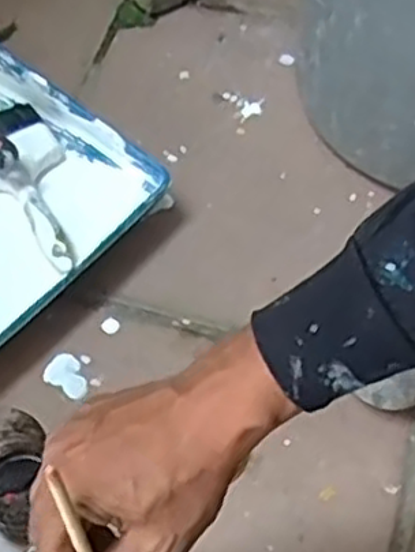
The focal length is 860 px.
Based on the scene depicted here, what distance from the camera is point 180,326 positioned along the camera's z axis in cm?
75.8

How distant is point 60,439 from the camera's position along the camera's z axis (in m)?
0.422

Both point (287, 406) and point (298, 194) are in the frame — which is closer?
point (287, 406)

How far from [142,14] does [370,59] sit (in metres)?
0.326

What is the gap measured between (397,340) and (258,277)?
1.315 feet

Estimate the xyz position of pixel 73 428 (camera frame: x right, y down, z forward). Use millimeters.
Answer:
(-68, 78, 425)

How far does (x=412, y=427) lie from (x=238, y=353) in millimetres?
342

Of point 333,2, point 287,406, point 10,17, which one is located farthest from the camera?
point 10,17

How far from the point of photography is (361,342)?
38.6 cm

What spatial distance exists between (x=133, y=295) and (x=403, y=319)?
1.385ft

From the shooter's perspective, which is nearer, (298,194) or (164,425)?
(164,425)

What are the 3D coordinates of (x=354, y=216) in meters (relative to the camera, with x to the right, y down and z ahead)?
(0.136, -0.055, 0.827)

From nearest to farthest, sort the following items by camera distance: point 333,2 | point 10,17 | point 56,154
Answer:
point 333,2 → point 56,154 → point 10,17

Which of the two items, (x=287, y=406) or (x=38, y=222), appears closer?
(x=287, y=406)

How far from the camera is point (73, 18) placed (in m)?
0.973

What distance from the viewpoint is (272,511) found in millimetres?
660

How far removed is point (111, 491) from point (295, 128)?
0.551 metres

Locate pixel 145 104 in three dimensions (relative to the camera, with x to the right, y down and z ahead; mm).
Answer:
(-65, -176, 897)

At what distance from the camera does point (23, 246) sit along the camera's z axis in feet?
2.448

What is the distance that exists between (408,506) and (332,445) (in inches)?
2.92

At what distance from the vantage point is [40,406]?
712 millimetres

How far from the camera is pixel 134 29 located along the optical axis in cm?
95.1

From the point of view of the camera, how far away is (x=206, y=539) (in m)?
0.644
